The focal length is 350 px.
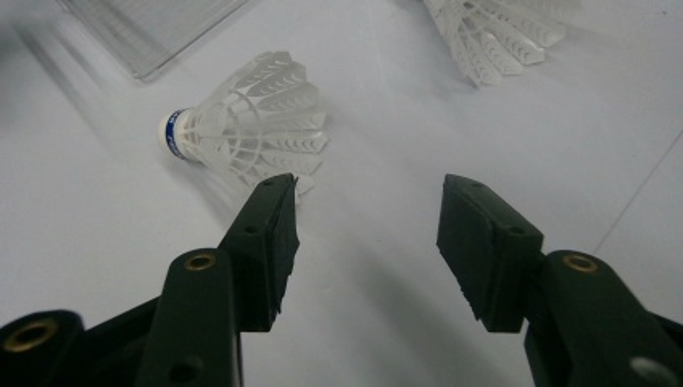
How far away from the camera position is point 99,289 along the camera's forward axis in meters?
0.159

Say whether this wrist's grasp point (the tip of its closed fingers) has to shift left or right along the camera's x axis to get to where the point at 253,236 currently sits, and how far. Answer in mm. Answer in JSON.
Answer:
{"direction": "left", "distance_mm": 27}

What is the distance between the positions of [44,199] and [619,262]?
27.4 cm

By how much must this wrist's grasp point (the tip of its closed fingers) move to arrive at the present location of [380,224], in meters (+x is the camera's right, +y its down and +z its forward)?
(0.008, 0.005, 0.037)

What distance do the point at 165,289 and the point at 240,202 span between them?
4.12 inches

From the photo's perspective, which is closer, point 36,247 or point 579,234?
point 579,234

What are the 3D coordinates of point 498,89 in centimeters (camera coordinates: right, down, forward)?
(7.7, -5.1, 17.0)

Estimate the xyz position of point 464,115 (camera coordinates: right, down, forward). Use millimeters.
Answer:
(59, -38, 167)

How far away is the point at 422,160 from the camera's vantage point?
159 millimetres

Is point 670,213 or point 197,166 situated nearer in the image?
point 670,213

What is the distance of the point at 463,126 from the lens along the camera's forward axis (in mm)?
164

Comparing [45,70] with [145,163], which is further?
[45,70]

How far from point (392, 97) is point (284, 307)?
0.113m

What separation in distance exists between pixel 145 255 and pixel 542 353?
16.2cm

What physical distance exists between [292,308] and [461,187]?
83 mm

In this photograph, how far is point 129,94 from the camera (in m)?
0.218

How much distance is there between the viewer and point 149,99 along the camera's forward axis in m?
0.213

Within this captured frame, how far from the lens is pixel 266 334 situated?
0.137m

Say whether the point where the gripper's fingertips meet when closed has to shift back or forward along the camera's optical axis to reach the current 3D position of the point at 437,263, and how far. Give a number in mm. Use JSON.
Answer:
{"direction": "forward", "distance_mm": 25}

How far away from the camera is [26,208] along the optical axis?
191 mm

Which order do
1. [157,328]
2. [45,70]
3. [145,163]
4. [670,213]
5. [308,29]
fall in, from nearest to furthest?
1. [157,328]
2. [670,213]
3. [145,163]
4. [308,29]
5. [45,70]

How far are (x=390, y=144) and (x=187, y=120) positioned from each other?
9.5 cm

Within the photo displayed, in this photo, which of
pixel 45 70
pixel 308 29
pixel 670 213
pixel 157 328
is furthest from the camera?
pixel 45 70

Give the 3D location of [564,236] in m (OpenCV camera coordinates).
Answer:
(0.086, 0.016, 0.134)

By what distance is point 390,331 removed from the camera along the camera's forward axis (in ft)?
0.425

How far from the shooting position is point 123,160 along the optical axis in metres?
0.193

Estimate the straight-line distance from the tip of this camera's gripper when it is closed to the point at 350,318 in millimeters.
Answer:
45
